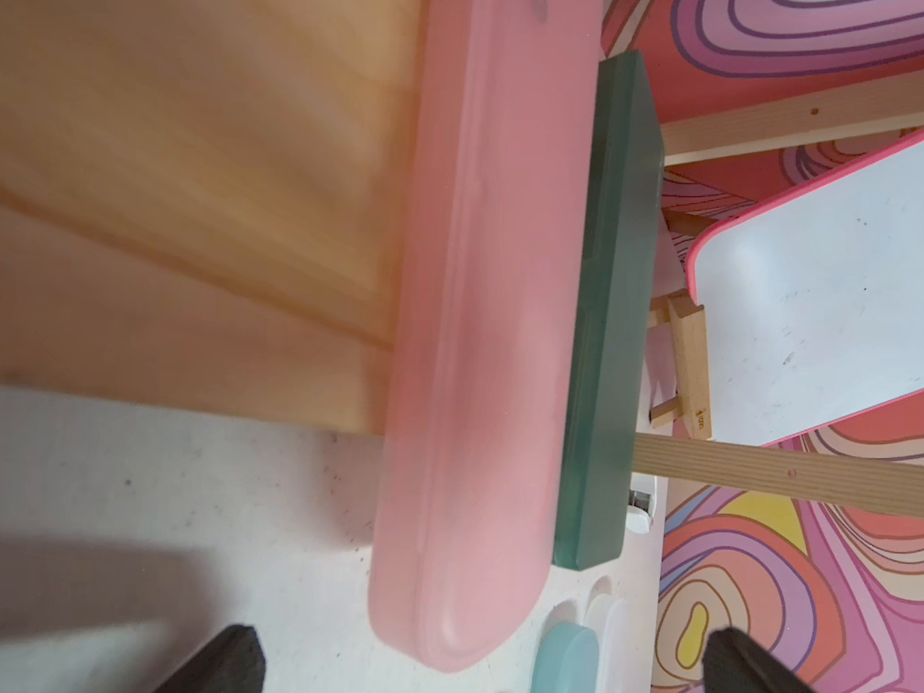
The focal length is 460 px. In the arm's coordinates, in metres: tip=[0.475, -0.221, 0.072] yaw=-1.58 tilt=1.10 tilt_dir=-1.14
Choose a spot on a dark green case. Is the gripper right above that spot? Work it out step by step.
Dark green case: at (606, 311)
Going straight down, the gripper lands at: (305, 588)
Error right in the picture: about 0.098 m
Error up in the picture: about 0.074 m
Picture right, in the arm's axes = (cos(yaw), sin(yaw)) = (cos(-1.58), sin(-1.58)) = (-0.009, -1.000)
Picture up, in the arm's axes = (-sin(yaw), cos(yaw)) = (1.000, -0.009)
Move = error right * picture right + error up * picture up = 0.098 * (-0.009, -1.000) + 0.074 * (1.000, -0.009) = (0.073, -0.099) m
New position = tip + move = (0.475, -0.221) + (0.073, -0.099) = (0.548, -0.320) m
Length of the move = sqrt(0.073^2 + (-0.099)^2) = 0.123 m
Lined up (within 0.02 m)? 0.123 >= 0.02, so no
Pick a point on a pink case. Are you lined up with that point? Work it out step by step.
Pink case: at (469, 418)
Going straight down, the gripper lands at: (305, 588)
Error right in the picture: about 0.016 m
Error up in the picture: about 0.044 m
Picture right, in the arm's axes = (cos(yaw), sin(yaw)) = (cos(-1.58), sin(-1.58)) = (-0.009, -1.000)
Picture up, in the arm's axes = (-sin(yaw), cos(yaw)) = (1.000, -0.009)
Move = error right * picture right + error up * picture up = 0.016 * (-0.009, -1.000) + 0.044 * (1.000, -0.009) = (0.044, -0.016) m
New position = tip + move = (0.475, -0.221) + (0.044, -0.016) = (0.519, -0.237) m
Length of the move = sqrt(0.044^2 + (-0.016)^2) = 0.047 m
Lined up (within 0.02 m)? 0.047 >= 0.02, so no
